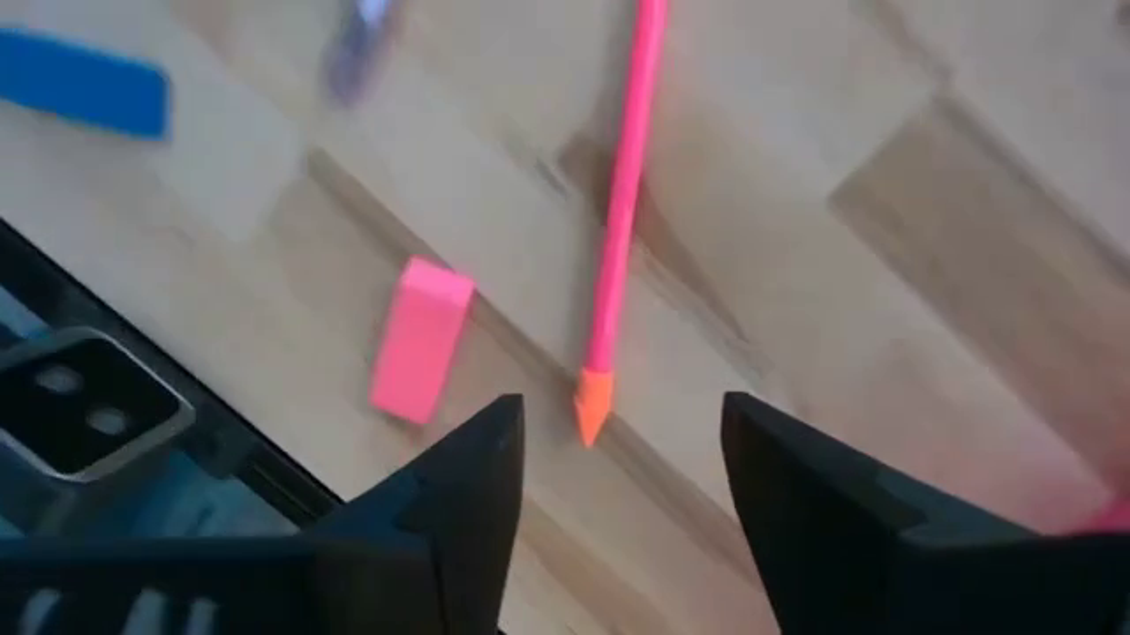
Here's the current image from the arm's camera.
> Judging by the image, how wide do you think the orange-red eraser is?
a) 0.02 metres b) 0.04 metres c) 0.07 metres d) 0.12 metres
a
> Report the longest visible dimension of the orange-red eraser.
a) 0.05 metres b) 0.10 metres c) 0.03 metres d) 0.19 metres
a
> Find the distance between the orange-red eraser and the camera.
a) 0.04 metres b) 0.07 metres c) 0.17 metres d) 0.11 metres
c
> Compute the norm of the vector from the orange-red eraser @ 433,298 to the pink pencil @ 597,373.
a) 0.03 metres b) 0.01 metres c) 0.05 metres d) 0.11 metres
c
